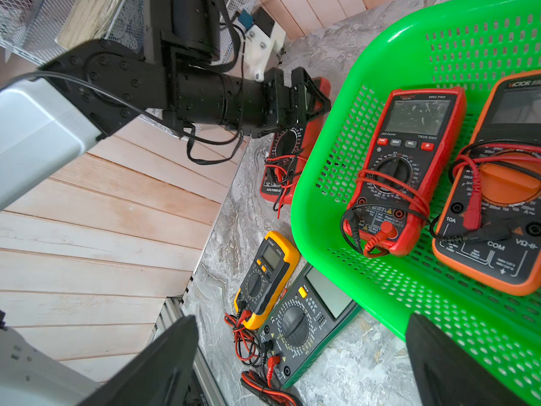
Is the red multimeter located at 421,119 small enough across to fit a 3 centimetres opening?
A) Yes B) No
B
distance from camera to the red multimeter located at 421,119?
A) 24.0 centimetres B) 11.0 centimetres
A
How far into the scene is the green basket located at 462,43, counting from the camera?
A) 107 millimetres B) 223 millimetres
B
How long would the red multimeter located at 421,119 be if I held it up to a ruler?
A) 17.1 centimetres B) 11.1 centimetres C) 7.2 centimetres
A
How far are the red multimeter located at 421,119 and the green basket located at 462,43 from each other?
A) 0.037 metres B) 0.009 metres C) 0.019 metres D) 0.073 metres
D
